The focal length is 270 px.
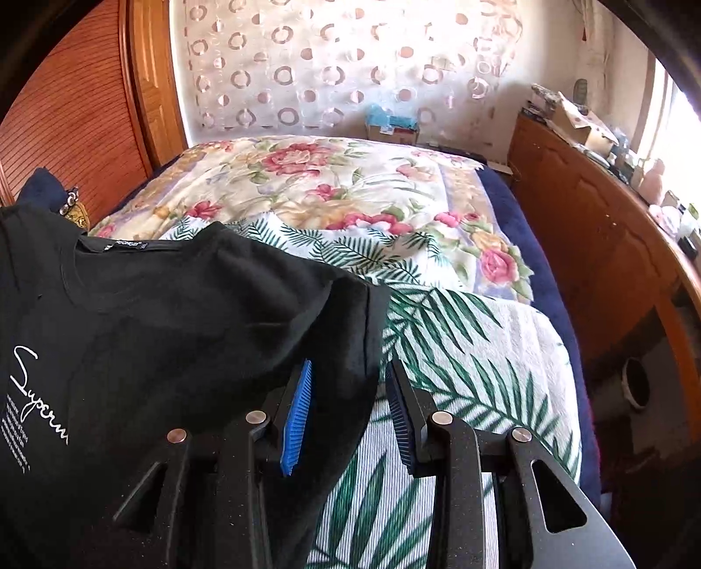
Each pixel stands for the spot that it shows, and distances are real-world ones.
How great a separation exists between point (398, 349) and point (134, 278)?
189 millimetres

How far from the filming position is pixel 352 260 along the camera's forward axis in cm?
52.9

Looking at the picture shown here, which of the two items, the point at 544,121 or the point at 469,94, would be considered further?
the point at 469,94

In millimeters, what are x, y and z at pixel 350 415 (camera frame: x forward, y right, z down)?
(107, 0, 49)

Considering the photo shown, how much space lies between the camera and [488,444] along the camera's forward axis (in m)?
0.064

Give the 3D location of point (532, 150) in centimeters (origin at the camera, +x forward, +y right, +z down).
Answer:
(111.0, 105.0, -85.8)

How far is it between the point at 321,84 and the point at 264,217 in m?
1.331

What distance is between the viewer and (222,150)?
0.915m

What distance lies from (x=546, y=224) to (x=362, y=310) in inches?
56.00

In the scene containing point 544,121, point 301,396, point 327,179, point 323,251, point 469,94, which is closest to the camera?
point 301,396

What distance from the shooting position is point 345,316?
128 millimetres

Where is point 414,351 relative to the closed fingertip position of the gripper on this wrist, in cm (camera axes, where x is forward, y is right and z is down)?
(0.0, 3.1, -1.1)

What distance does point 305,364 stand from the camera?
107 mm

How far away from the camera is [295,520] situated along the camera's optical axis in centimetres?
8.0

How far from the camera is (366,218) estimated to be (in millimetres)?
639

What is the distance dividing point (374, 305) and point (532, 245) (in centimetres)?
71.8

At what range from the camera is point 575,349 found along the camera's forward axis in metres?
0.389

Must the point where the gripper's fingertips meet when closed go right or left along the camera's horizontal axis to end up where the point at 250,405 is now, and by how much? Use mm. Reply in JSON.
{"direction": "left", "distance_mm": 44}

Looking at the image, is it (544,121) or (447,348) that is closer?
(447,348)

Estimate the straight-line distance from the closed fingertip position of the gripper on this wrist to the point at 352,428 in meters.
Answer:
0.031

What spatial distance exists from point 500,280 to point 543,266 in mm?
183

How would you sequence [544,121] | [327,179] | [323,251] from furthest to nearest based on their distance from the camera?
[544,121], [327,179], [323,251]

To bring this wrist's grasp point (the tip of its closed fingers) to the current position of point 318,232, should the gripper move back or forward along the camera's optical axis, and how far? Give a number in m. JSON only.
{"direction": "forward", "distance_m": 0.457}

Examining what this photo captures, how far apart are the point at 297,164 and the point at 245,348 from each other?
2.911ft

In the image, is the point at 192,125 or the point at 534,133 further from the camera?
the point at 192,125

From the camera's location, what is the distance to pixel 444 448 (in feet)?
0.212

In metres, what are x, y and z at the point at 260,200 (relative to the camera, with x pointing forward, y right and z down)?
(0.676, -0.242, -0.272)
